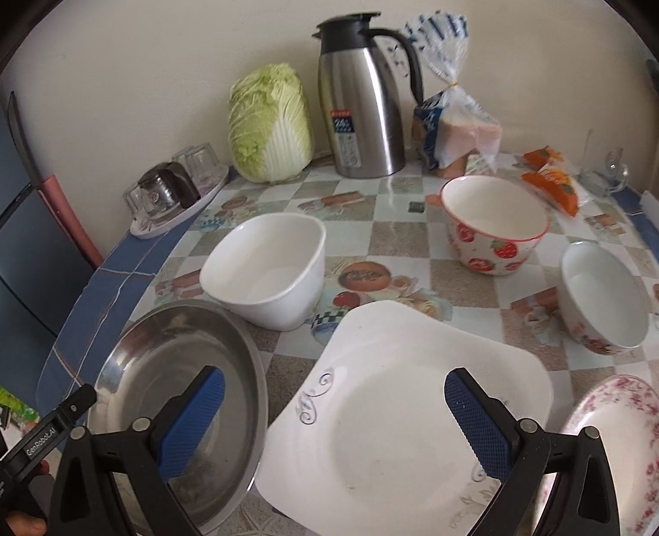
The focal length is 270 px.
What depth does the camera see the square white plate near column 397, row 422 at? The depth is 6.1in.
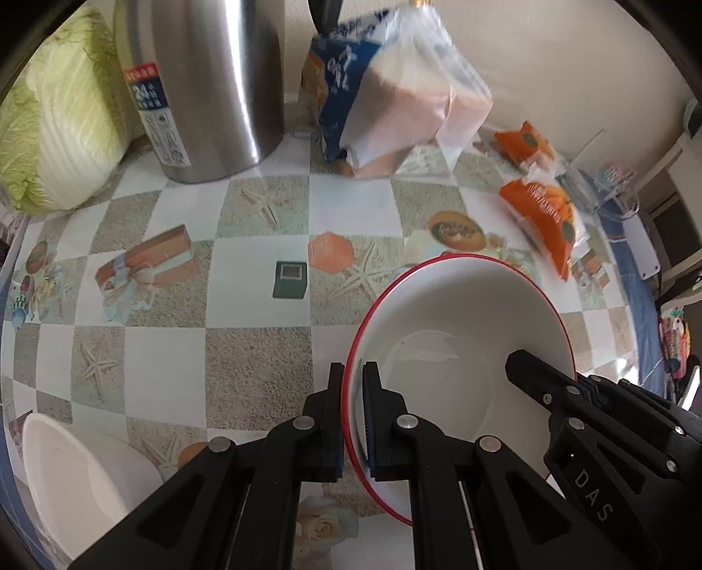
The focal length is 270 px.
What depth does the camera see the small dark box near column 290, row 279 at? The depth is 6.5in.
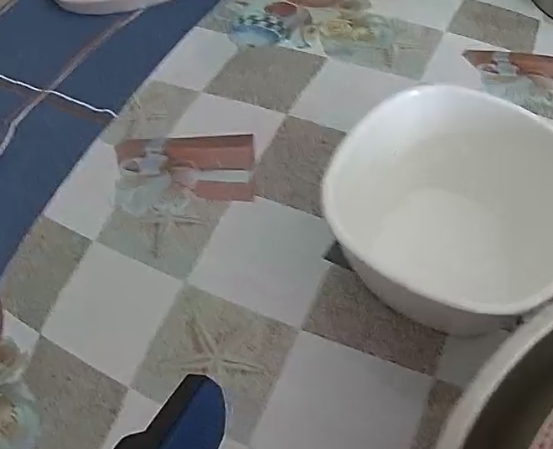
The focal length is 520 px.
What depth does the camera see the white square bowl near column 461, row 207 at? The depth is 10.3in.
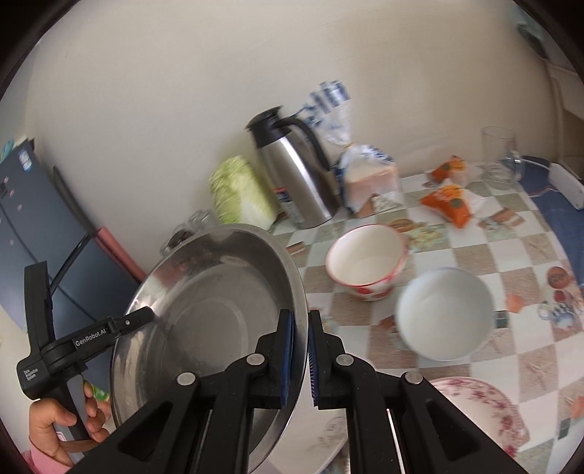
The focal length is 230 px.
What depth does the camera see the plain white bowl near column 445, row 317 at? The depth is 8.5in.
